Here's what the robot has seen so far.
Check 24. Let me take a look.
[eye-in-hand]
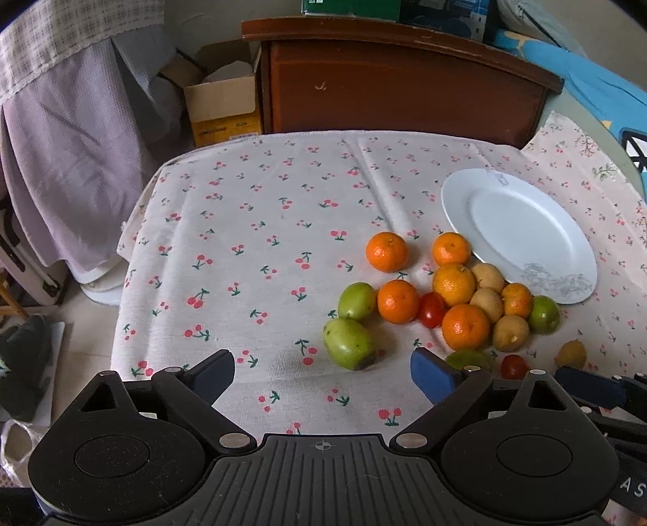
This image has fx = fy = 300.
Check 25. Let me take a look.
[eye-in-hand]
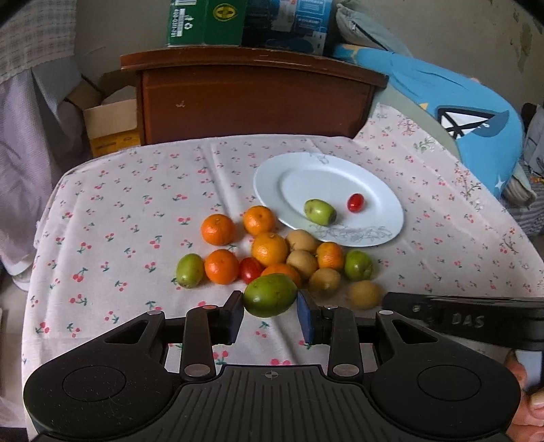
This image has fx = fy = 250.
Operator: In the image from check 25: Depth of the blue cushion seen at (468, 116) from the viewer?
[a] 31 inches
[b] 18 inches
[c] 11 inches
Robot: c
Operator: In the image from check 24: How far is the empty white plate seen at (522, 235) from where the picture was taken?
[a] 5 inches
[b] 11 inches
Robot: b
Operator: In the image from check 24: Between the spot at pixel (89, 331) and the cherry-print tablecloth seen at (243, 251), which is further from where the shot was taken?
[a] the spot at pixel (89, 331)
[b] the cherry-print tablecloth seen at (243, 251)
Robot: a
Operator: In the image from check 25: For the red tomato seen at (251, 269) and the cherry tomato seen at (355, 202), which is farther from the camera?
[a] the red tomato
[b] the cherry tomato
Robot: b
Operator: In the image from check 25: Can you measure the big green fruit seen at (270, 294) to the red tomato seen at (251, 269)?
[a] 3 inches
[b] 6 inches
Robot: a
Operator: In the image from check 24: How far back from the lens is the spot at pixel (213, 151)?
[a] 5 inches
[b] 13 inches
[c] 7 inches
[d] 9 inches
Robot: b
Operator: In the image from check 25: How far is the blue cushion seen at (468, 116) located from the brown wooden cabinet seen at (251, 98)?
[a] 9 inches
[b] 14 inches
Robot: b
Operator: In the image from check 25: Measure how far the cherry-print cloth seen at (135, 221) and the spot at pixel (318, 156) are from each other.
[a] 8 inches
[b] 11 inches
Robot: b
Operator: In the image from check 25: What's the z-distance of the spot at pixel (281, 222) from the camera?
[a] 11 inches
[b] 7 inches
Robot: a
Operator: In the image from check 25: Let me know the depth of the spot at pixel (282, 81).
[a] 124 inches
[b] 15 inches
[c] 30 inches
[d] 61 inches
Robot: b
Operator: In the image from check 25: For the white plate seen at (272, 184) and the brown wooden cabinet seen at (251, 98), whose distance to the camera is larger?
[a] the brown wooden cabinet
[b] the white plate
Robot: a
